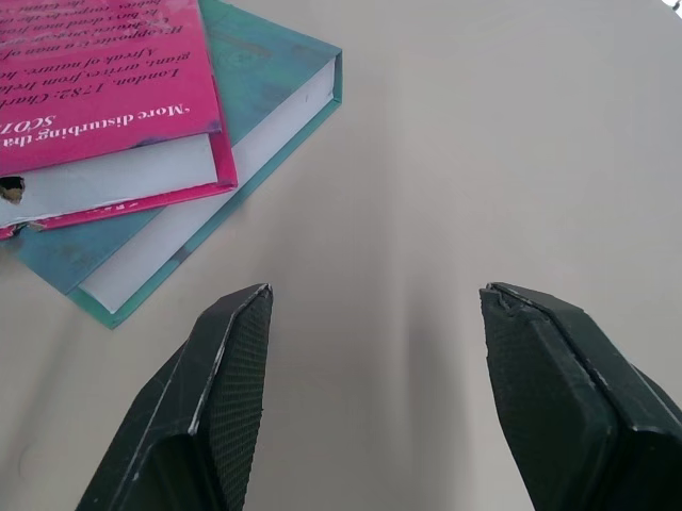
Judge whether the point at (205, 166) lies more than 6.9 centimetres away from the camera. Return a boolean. True
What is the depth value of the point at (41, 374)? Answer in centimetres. I'd say 14.9 centimetres.
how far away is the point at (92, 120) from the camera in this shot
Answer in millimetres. It's roughly 146 millimetres from the lens.
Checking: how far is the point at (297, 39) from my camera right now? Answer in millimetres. About 217 millimetres from the camera.
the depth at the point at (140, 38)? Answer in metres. Roughly 0.181 metres from the viewpoint.
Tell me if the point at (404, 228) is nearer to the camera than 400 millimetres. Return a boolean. True
